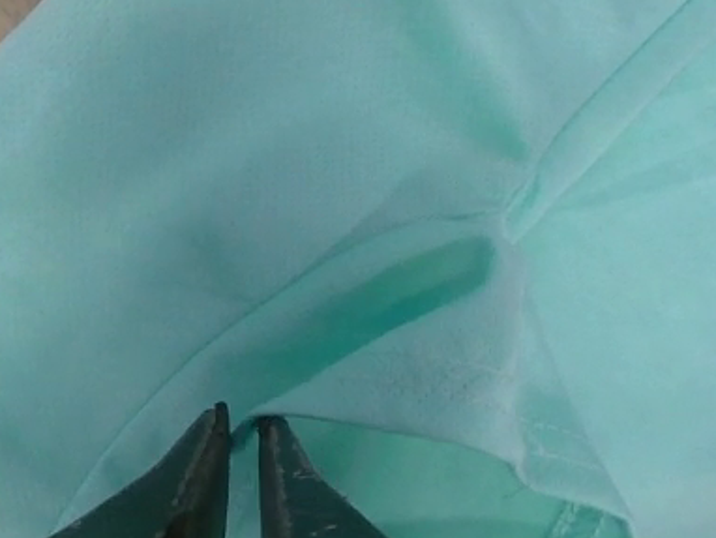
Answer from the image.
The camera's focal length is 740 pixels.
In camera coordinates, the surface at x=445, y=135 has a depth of 17.1 cm.
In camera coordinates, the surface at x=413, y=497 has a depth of 18.2 cm.
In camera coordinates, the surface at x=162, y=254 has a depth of 15.7 cm.
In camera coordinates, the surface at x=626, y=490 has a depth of 19.9 cm.
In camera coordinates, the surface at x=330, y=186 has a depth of 16.5 cm.
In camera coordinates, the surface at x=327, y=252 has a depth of 16.7 cm.
